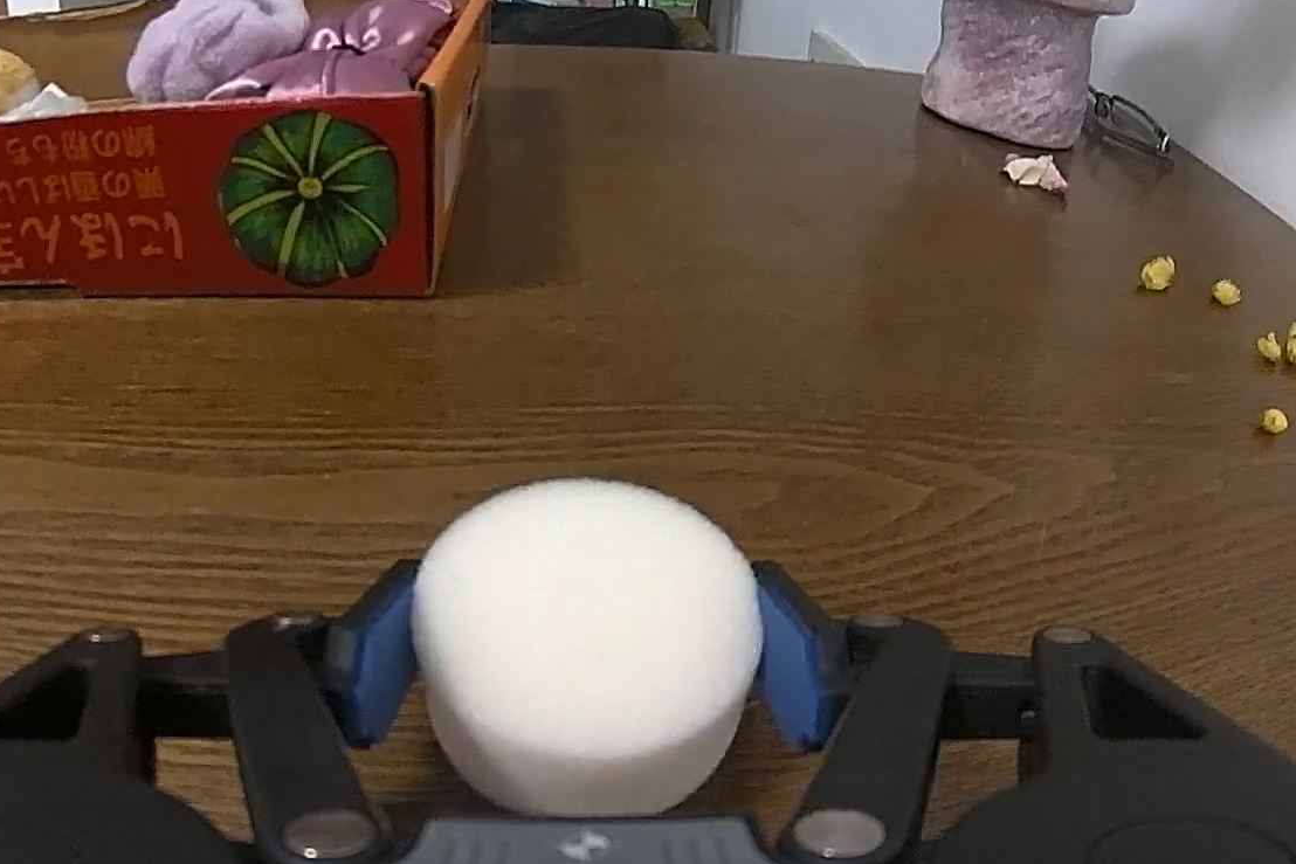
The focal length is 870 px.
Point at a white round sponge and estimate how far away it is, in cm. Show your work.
Pixel: (587, 620)
Edges: (415, 648), (760, 648)
Size in pixels = 760 - 415 = 345 px
True size ~ 4.8 cm
Distance from the camera = focal length * true size / size in pixels = 870 * 4.8 / 345 = 12.1 cm
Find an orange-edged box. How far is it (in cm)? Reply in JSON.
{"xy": [218, 198], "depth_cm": 25.5}
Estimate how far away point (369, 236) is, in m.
0.267
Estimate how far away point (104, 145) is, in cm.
24.0
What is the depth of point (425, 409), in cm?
23.6
